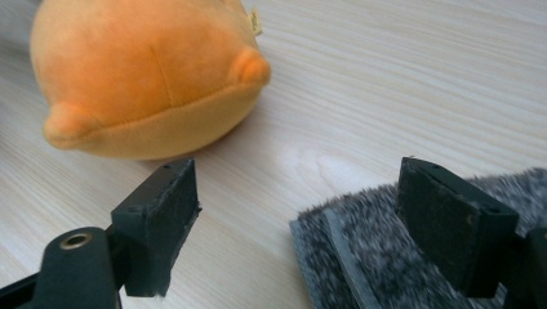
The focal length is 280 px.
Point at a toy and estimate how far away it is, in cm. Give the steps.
Pixel: (152, 67)
Edges: (38, 79), (267, 79)
Span in the image = 267 - 38 = 229 px
Actual span ≈ 11.1 cm
Distance from the camera = focal length × actual span / span in the image = 280 × 11.1 / 229 = 13.6 cm
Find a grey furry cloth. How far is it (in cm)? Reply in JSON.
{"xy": [367, 271], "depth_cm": 12.2}
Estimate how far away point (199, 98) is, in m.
0.139
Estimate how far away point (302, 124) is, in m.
0.205
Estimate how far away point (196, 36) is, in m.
0.133
